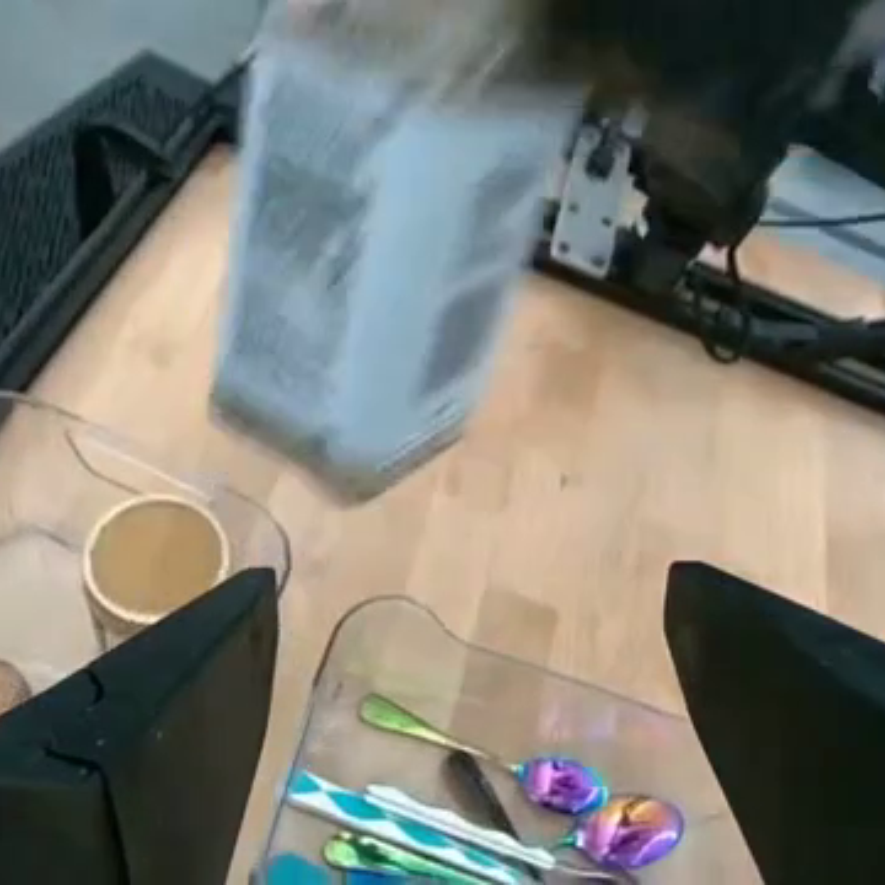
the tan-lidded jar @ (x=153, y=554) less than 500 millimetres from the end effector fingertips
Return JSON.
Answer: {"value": true}
